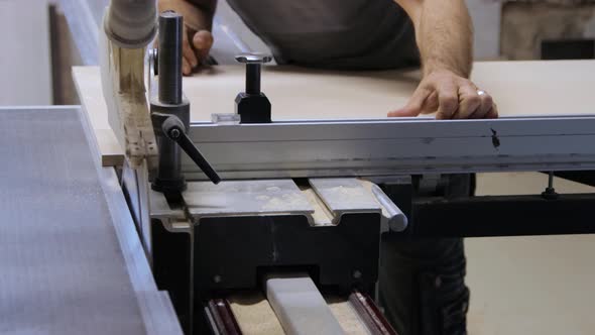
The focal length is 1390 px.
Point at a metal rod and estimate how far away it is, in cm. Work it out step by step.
Position in the image: (170, 58)
Edge pixels: (169, 103), (170, 11)
Apparent size = √((170 − 169)² + (103 − 11)²) = 92 px
Physical size ≈ 12.5 cm
Distance from the camera = focal length × physical size ÷ apparent size = 1390 × 12.5 ÷ 92 = 188.9 cm
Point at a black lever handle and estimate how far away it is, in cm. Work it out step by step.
Position in the image: (188, 146)
Edge pixels: (165, 119), (218, 183)
Apparent size = √((218 − 165)² + (183 − 119)²) = 83 px
Physical size ≈ 11.1 cm
Distance from the camera = focal length × physical size ÷ apparent size = 1390 × 11.1 ÷ 83 = 185.9 cm
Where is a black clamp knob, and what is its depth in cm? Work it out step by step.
Position in the image: (253, 94)
Edge pixels: (252, 53), (253, 122)
Apparent size = √((253 − 252)² + (122 − 53)²) = 69 px
Physical size ≈ 10.2 cm
Distance from the camera = focal length × physical size ÷ apparent size = 1390 × 10.2 ÷ 69 = 205.5 cm
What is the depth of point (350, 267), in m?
1.916
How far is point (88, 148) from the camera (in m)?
2.235
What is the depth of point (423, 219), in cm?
220.7
